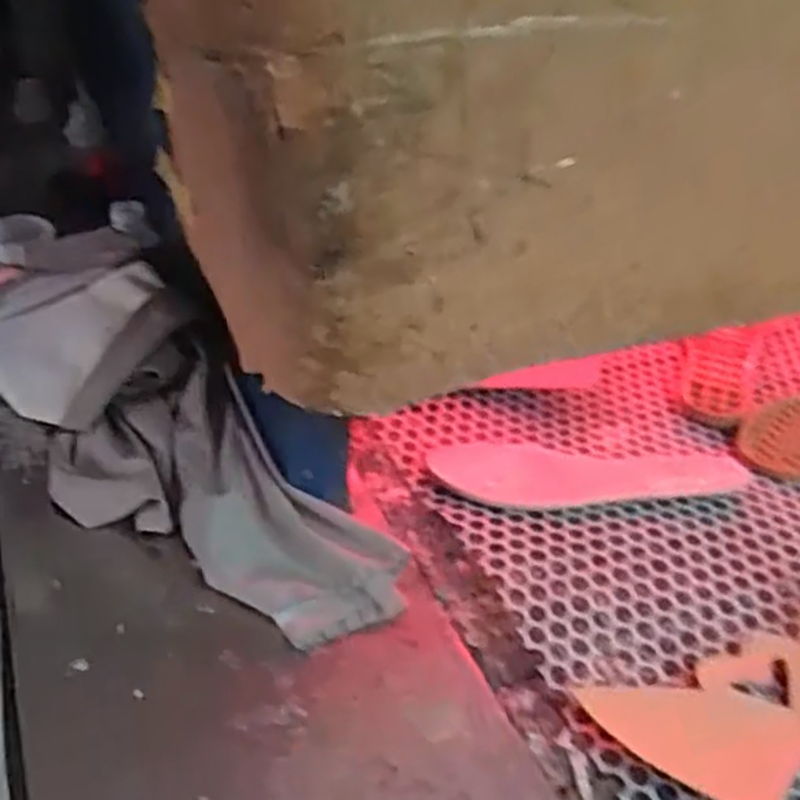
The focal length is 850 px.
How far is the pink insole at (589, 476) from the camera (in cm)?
64.0
